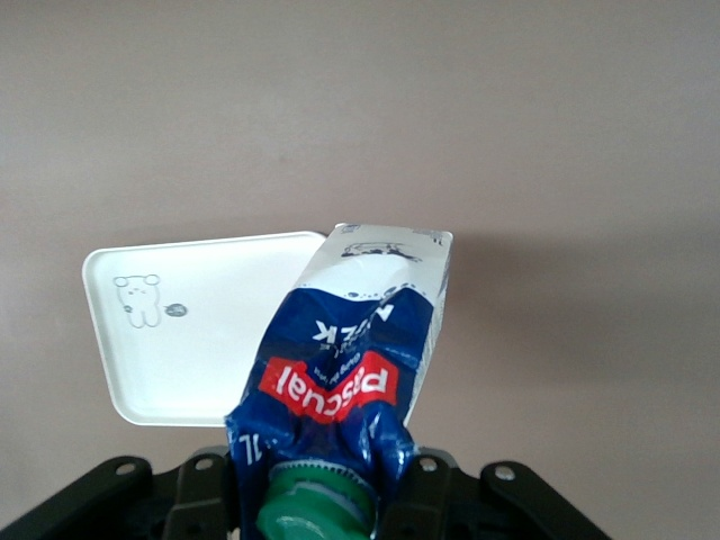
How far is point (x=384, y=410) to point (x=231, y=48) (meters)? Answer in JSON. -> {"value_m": 0.42}
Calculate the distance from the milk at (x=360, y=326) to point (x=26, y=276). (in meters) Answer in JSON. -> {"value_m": 0.56}
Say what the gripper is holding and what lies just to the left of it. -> A milk carton, with a white tray beside it
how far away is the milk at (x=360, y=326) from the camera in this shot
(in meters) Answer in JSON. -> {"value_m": 0.16}
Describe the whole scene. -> A black gripper at the bottom edge holds a blue and white milk carton with a green cap, its printing upside down in the view. A white rounded tray with a small cartoon animal drawn on it lies to the left, partly covered by the carton. The surface around them is plain greyish beige and otherwise empty.
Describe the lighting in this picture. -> Dim and soft, with a shadow on the right
